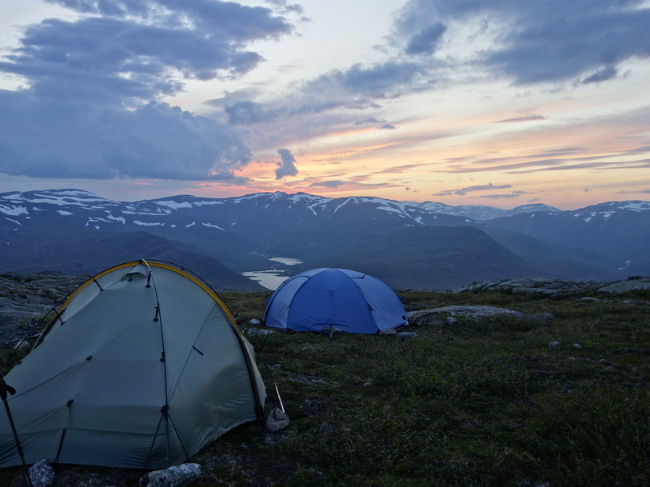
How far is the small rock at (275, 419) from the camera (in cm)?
403.0
